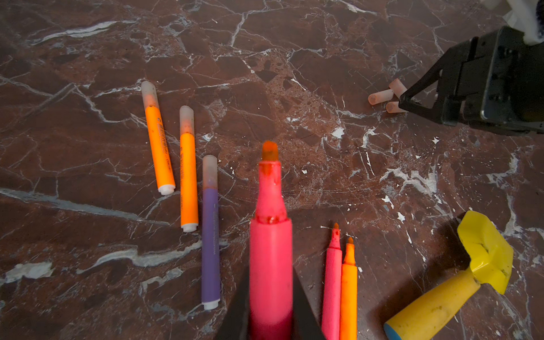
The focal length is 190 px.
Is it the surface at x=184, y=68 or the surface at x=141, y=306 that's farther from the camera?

the surface at x=184, y=68

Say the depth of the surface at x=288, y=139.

24.6 centimetres

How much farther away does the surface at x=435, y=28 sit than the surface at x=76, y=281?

24.9 centimetres

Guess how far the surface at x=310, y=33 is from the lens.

33.4 centimetres

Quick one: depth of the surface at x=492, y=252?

20.2 centimetres

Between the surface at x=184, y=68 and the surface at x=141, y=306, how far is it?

25.8 centimetres

